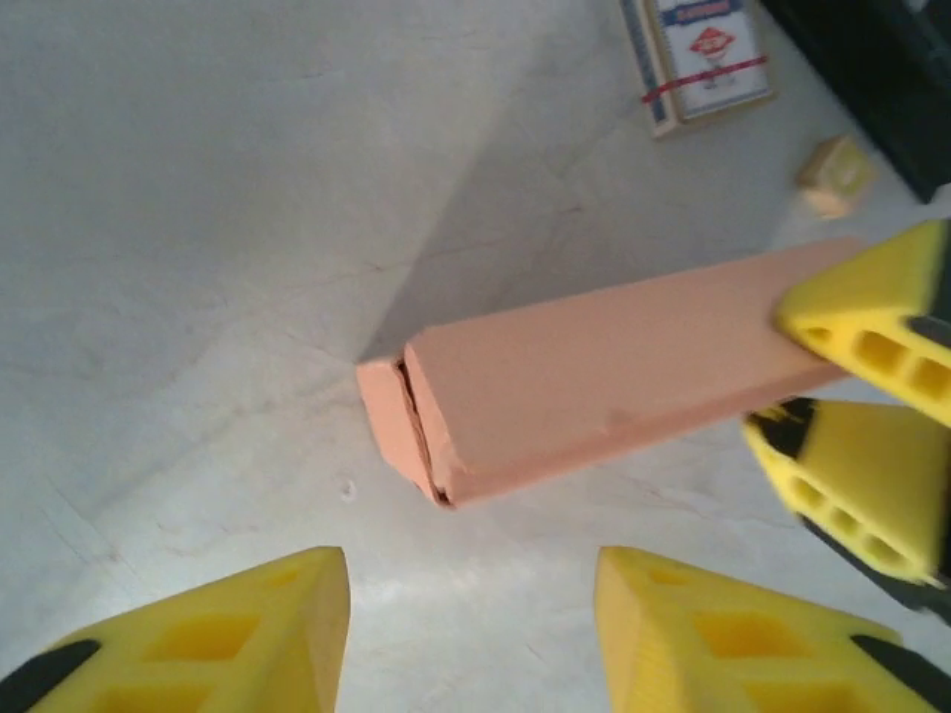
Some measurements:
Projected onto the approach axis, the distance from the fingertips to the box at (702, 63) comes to 8.8 inches.
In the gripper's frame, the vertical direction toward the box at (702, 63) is up.
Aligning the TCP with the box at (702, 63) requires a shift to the right.
